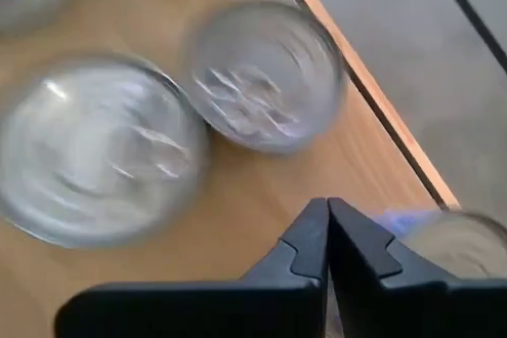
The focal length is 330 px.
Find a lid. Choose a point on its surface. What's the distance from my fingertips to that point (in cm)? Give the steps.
Where the fingertips would meet: at (331, 211), depth: about 10.9 cm
Lid: at (136, 137), depth: about 17.3 cm
Forward = object depth - fingertip depth = 17.3 - 10.9 = 6.4 cm
Right of the fingertips: about -9.5 cm
Down from the fingertips: about -2.7 cm
Distance = sqrt(forward^2 + right^2 + down^2) = sqrt(6.4^2 + (-9.5)^2 + (-2.7)^2) = 11.8 cm
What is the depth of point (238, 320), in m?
0.036
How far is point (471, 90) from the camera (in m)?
1.415
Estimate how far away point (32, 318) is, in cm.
17.2
